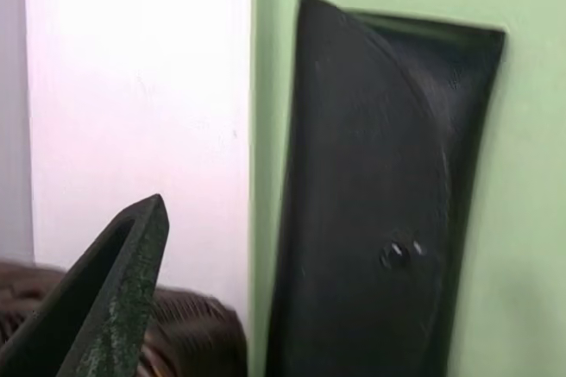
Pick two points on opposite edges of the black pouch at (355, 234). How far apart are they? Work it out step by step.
Physical size ~ 6.4 cm
Endpoints: (281, 223), (461, 250)
Apparent size = sqrt((461 - 281)**2 + (250 - 223)**2) = 182 px
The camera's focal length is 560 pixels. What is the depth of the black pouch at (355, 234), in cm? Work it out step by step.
Depth = focal length * physical size / apparent size = 560 * 6.4 / 182 = 19.7 cm
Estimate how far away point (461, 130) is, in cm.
18.3
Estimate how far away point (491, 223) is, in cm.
20.6
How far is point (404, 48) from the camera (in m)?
0.188
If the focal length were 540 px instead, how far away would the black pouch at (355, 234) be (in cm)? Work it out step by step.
Depth = focal length * physical size / apparent size = 540 * 6.4 / 182 = 19.0 cm
